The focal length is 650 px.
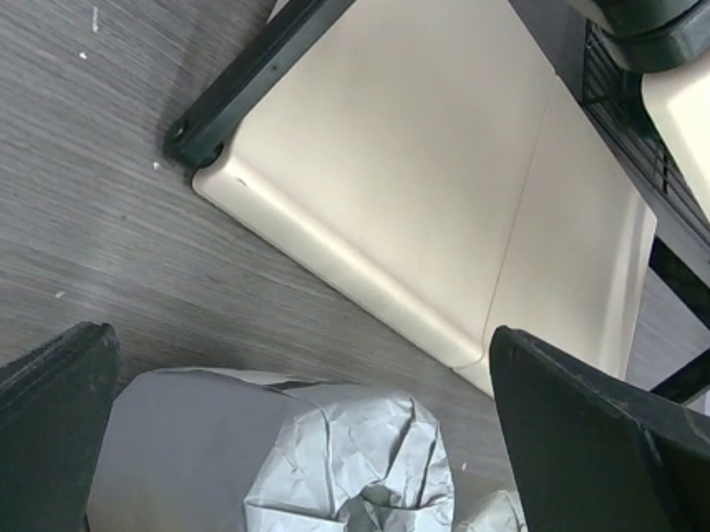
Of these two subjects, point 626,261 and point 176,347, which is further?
point 626,261

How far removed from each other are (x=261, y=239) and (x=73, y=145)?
105 mm

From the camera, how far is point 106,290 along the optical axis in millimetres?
273

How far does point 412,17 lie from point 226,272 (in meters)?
0.192

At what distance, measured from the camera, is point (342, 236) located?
339 millimetres

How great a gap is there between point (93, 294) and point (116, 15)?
0.400 feet

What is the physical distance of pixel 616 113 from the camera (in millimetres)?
654

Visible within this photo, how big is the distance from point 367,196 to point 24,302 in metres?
0.181

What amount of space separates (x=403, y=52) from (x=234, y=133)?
13.7 cm

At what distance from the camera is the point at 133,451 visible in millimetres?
238

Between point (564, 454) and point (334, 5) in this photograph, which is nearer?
point (564, 454)

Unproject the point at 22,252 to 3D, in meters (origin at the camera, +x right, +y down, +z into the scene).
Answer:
(-0.131, -0.005, 0.248)

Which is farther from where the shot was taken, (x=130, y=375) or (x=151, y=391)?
(x=130, y=375)

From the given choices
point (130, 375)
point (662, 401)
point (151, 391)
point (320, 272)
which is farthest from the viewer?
point (320, 272)

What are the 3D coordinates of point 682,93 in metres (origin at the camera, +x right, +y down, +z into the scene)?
(0.075, -0.040, 0.152)

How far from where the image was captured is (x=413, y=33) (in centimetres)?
38.6

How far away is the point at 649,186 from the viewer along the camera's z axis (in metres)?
0.721

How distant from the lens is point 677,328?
2.576ft

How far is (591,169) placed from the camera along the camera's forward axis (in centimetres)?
56.1

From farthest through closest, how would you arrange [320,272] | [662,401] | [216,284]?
[320,272]
[216,284]
[662,401]

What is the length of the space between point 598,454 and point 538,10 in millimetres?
523

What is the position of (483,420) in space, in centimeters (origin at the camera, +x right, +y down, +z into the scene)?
(9.3, 11.2, 48.3)

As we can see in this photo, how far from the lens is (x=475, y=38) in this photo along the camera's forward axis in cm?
43.3
